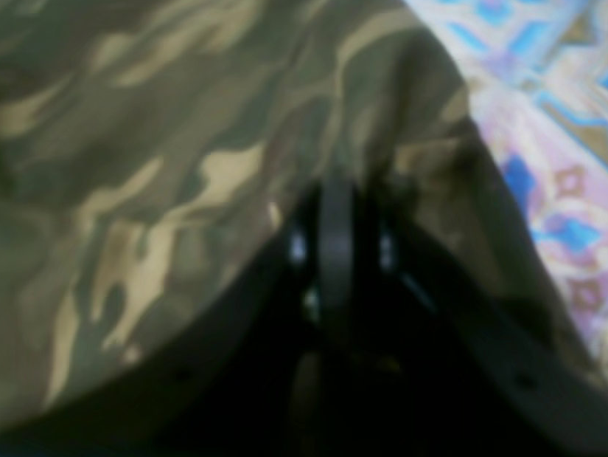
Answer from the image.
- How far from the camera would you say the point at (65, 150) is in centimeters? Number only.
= 15.2
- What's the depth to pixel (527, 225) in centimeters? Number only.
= 14.2
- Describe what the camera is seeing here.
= This is a blurry close-up of a piece of camouflage fabric in green, brown and tan. The lower middle is in deep shadow, and a brightly patterned surface in blue, white and pink shows at the upper right.
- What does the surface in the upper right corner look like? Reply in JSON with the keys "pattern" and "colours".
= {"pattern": "printed shapes", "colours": ["white", "blue", "pink"]}
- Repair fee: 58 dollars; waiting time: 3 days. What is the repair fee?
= 58 dollars.
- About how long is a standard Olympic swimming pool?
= An Olympic swimming pool is 50 metres long.
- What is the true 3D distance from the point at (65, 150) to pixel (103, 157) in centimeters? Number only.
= 1.3
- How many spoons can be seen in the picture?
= There are no spoons in view.
